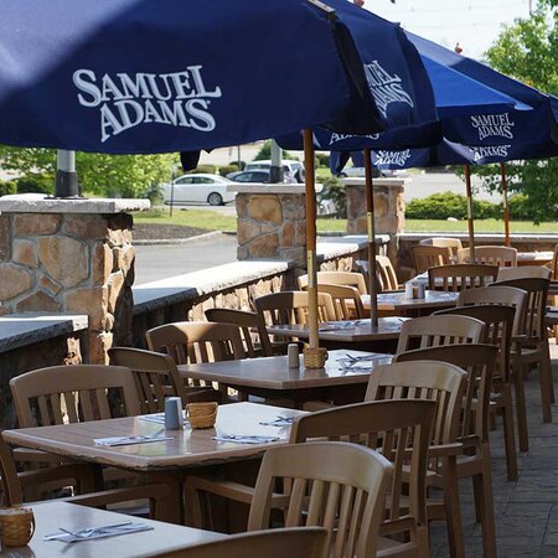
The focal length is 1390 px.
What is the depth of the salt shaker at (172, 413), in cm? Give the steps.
Edges: (173, 396), (173, 430)
True size ≈ 12.1 cm
Size in pixels = 430 - 396 = 34 px
Distance from the camera = focal length · true size / size in pixels = 1390 · 12.1 / 34 = 494.7 cm
